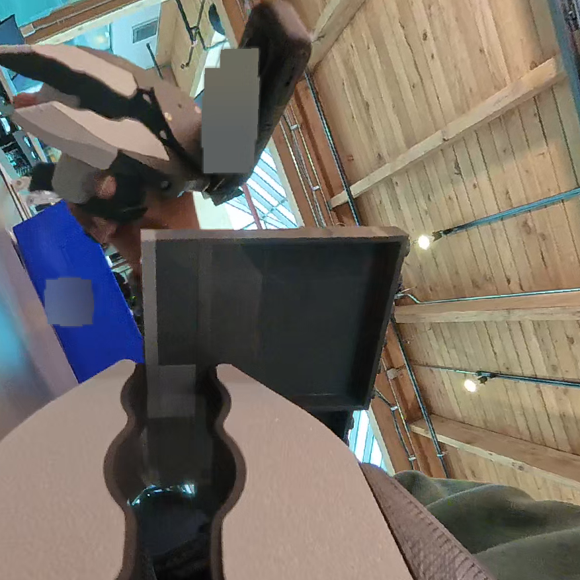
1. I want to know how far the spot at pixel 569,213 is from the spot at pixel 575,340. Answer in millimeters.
Straight line: 839 millimeters.
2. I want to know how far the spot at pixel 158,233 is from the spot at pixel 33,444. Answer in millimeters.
Straight line: 57 millimeters.
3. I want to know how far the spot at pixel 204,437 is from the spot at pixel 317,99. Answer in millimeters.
Straight line: 5404 millimeters.
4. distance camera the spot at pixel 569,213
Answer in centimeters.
I'd say 369.4 centimeters.
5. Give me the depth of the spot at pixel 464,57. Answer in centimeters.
407.9 centimeters.
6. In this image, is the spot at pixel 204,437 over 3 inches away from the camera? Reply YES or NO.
YES
